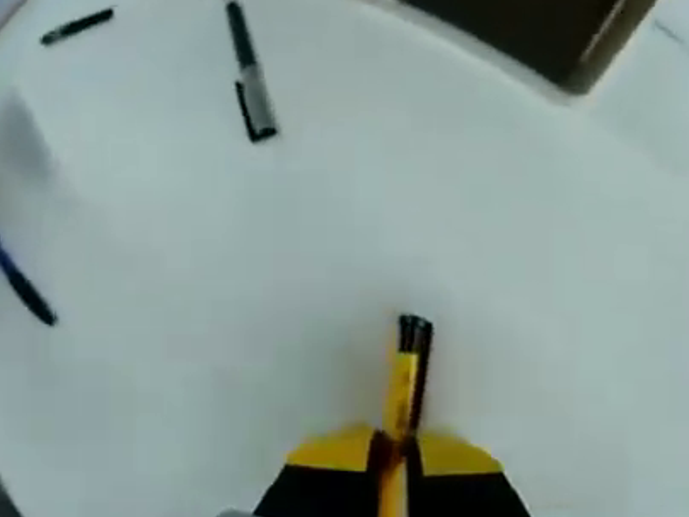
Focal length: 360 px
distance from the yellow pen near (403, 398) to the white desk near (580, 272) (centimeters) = 8.7
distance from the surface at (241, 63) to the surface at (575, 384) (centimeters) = 20.8
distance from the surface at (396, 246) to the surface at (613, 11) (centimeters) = 12.6
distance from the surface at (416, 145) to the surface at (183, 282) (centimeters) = 11.1
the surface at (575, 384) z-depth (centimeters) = 11.4
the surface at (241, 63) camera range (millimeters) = 156
